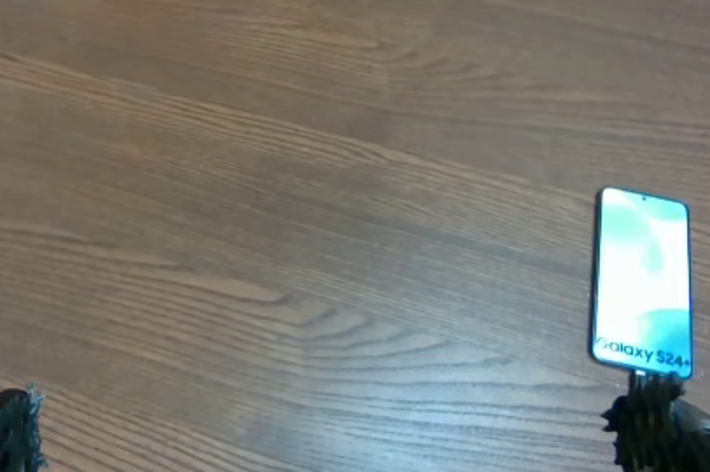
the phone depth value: 479 mm
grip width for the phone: 80 mm
